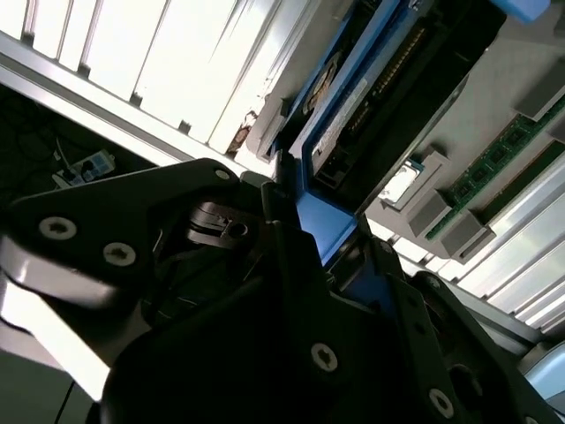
Point (x=361, y=359) and point (x=347, y=261): which of them is farther from the lens?
=> point (x=347, y=261)
If I'm looking through this camera, how far away is point (x=271, y=113)? Report lengths in m. Just the number.
=> 0.247
What's the distance from my viewpoint to point (x=419, y=260)? Report lengths in m. Just the number.
=> 0.320
Has point (x=126, y=54) got more than 0.1 meters of space between it and the camera?
=> yep
At what distance from the camera does point (x=187, y=191) appear? Report lengths in m. Just the number.
=> 0.097
How far off is point (x=82, y=24) from whoever took this picture? Report lengths in m. Just the number.
=> 0.234
Kindly provide the distance between point (x=271, y=113) and point (x=82, y=24). Report lengths in m. Just the number.
=> 0.140
Give the 3D distance separating point (x=347, y=261) and point (x=419, y=260). Report lengths in m. Just the number.
=> 0.219
